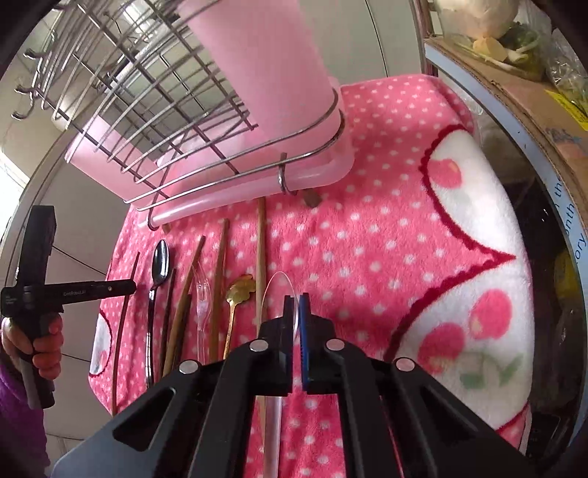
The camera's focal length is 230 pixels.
distance from camera to the surface at x=336, y=277?
A) 3.2 cm
B) 6.8 cm
C) 14.6 cm
=> C
distance from camera to the surface at x=434, y=77?
A) 18.8 cm
B) 13.1 cm
=> A
distance from camera to the surface at x=254, y=257?
A) 35.9 cm
B) 18.0 cm
=> B
distance from camera to the surface at x=102, y=286?
A) 17.4 cm
B) 34.5 cm
C) 68.4 cm
D) 135.6 cm
=> A
distance from camera to the surface at x=224, y=212?
A) 9.2 cm
B) 6.0 cm
C) 21.9 cm
D) 14.2 cm
=> C
distance from camera to the surface at x=362, y=289?
A) 23.3 cm
B) 13.5 cm
C) 69.9 cm
D) 40.4 cm
=> B
What's the z-distance of the surface at x=315, y=391 from the camera?
A) 14.1 cm
B) 6.7 cm
=> B
